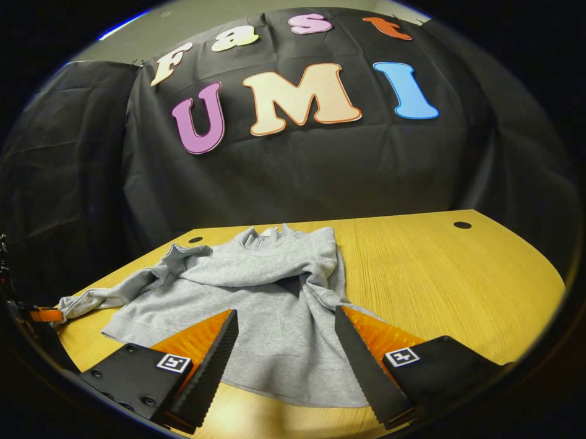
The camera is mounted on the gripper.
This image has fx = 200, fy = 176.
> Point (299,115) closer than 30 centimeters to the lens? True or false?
false
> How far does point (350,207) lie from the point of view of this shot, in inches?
26.7 inches
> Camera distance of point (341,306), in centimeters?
13.9 centimeters
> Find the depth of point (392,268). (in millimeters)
320 millimeters
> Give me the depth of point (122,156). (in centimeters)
75.8 centimeters
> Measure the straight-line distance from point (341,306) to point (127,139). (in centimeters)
127.6 centimeters
